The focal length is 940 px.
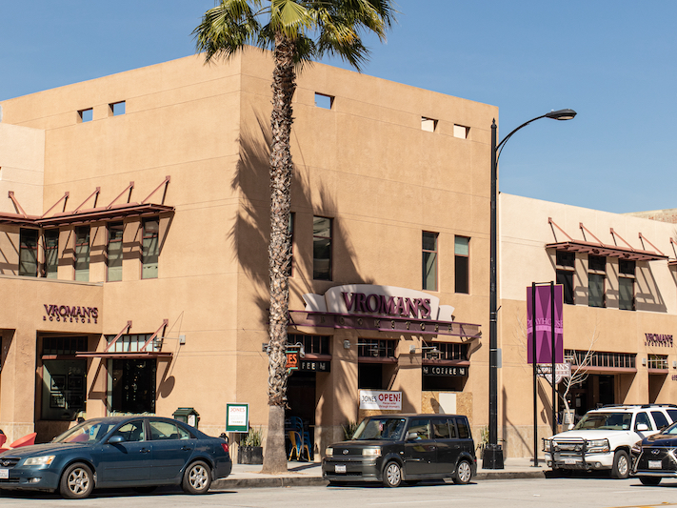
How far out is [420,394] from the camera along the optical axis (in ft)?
100

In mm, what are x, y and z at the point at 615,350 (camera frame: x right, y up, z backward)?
(10942, -3798, -37195)

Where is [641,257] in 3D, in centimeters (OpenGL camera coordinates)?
(1202, -15, -3739)

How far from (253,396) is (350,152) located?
834cm

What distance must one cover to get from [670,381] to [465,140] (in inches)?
586

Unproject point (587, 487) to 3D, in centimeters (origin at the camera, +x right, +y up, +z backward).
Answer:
(581, -544, -2194)

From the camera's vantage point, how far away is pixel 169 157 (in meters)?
28.2

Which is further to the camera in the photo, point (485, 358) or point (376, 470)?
point (485, 358)

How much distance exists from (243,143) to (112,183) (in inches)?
200

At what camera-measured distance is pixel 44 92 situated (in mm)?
31762

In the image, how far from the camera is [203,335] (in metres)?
26.9

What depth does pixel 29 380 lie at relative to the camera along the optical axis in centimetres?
2728

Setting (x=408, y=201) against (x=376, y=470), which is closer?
(x=376, y=470)

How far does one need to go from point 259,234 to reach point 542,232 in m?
12.8

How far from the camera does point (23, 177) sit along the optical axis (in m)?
30.7

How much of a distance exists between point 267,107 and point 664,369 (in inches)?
853

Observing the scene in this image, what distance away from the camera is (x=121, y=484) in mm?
17595

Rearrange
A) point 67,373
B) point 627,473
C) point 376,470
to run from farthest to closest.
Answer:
point 67,373
point 627,473
point 376,470

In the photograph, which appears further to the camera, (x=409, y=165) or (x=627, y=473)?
(x=409, y=165)

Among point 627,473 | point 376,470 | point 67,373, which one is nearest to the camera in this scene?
point 376,470

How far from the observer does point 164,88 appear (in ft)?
93.9

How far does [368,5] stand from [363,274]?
872cm

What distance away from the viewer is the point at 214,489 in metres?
20.5
